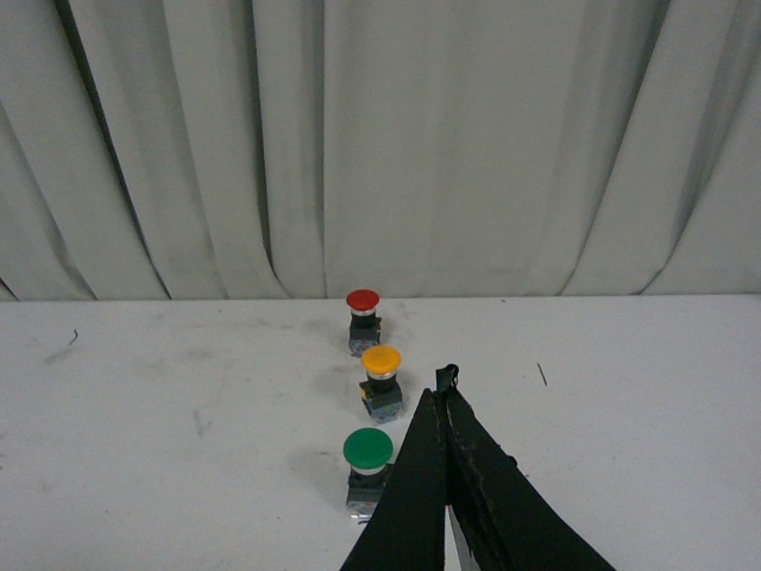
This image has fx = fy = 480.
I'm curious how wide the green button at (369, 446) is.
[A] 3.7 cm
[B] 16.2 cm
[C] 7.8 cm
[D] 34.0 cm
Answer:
[A]
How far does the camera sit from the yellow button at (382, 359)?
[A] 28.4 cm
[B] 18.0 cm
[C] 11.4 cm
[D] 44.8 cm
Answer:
[D]
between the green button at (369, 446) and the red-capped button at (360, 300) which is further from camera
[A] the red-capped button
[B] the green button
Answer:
[A]
